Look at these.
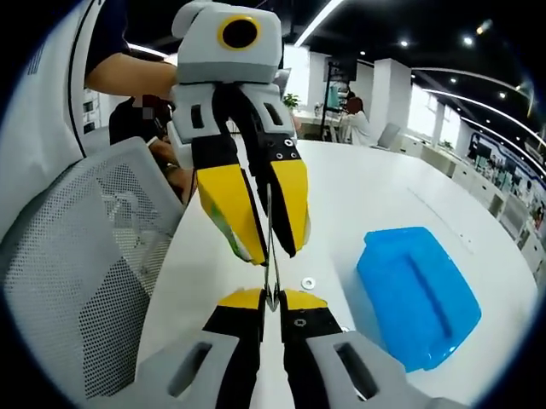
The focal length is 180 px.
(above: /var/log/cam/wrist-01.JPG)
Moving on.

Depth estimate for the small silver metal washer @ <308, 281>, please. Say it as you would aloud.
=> One hundred ninety-one millimetres.
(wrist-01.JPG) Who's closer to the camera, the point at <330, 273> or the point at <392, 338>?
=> The point at <392, 338>.
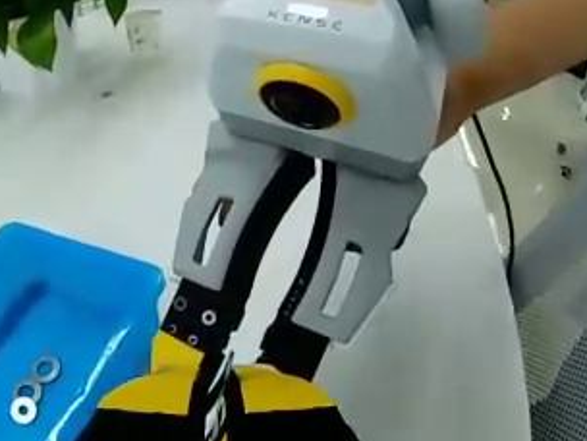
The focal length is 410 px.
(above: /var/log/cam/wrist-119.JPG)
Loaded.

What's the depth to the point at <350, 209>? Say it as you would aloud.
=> One hundred forty-six millimetres.
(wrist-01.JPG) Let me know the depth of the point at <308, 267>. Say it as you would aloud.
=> Two hundred eight millimetres.
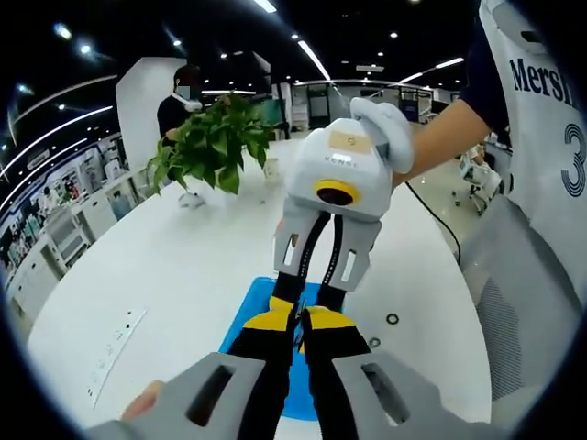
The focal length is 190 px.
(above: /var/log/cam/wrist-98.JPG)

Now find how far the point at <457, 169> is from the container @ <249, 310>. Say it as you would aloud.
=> Four thousand six hundred ninety-three millimetres.
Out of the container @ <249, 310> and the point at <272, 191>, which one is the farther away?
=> The point at <272, 191>.
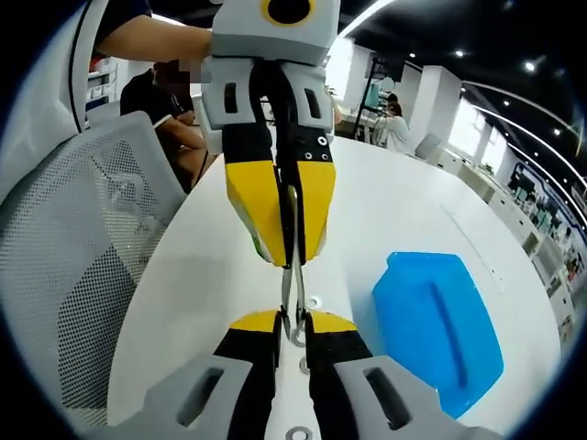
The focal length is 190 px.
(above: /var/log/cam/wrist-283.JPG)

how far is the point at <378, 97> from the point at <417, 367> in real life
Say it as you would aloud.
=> Two thousand twenty-six millimetres.
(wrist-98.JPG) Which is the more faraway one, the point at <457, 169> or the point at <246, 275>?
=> The point at <457, 169>.
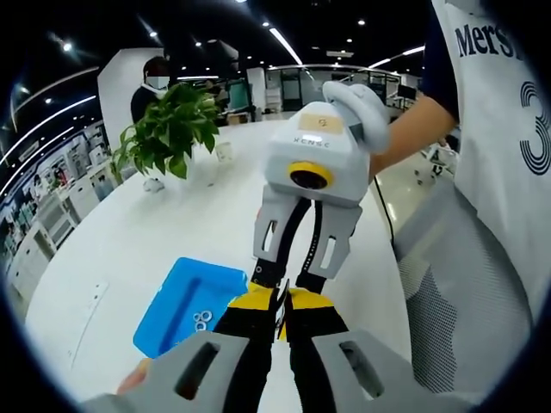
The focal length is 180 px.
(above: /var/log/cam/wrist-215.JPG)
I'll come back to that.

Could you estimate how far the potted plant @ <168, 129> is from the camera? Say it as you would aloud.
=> Three hundred sixty-five millimetres.
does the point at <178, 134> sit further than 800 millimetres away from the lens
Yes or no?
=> No.
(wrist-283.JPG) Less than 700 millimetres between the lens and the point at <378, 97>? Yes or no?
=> No.
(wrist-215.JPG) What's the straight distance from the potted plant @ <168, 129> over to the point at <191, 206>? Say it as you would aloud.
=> Two hundred twenty-four millimetres.
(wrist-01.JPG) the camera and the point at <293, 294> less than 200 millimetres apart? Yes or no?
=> Yes.
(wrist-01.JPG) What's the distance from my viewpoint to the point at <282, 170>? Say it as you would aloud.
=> Ninety-two millimetres.
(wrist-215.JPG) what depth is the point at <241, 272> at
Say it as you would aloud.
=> Two hundred twenty-nine millimetres.
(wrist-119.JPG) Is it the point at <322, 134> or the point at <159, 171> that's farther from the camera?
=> The point at <159, 171>.
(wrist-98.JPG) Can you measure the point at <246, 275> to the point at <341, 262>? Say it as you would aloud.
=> Two hundred thirty-two millimetres.
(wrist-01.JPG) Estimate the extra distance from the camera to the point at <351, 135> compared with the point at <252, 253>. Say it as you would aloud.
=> One thousand nine hundred thirty-five millimetres.
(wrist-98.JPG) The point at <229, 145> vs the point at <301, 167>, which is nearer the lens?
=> The point at <301, 167>.
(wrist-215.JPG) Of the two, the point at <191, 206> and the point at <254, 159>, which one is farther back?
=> The point at <254, 159>.
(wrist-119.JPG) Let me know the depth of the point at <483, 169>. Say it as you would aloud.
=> Two thousand seventy-six millimetres.
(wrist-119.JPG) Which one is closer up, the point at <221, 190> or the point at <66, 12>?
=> The point at <221, 190>.
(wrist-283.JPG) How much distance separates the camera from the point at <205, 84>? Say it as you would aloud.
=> Seventy-eight millimetres.
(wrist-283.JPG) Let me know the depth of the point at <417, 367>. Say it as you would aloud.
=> Ninety-four millimetres.
